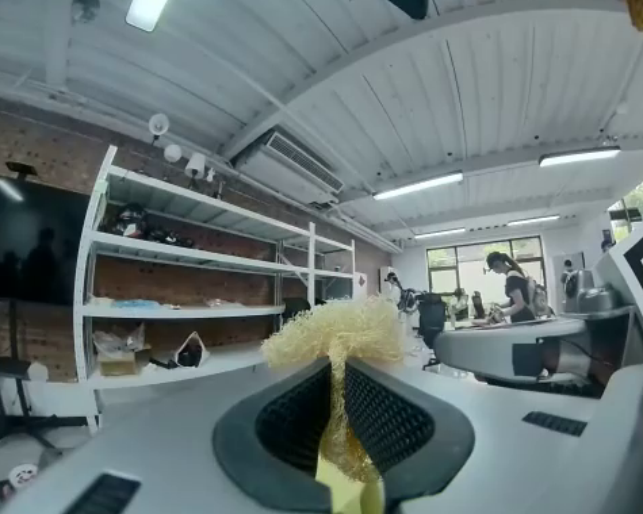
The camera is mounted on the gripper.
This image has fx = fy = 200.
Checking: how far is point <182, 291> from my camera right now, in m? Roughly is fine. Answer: The camera is separated from point <182, 291> by 1.8 m.
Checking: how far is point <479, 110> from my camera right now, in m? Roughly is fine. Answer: The camera is separated from point <479, 110> by 1.5 m.
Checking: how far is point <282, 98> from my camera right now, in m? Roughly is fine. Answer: The camera is separated from point <282, 98> by 1.6 m.
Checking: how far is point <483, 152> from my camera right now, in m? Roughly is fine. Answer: The camera is separated from point <483, 152> by 2.1 m.
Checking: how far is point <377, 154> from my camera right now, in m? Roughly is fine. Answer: The camera is separated from point <377, 154> by 2.5 m.
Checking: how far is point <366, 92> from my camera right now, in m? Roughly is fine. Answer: The camera is separated from point <366, 92> by 1.6 m.
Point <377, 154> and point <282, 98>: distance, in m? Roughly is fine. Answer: In the real scene, point <377, 154> and point <282, 98> are separated by 1.4 m, point to point.
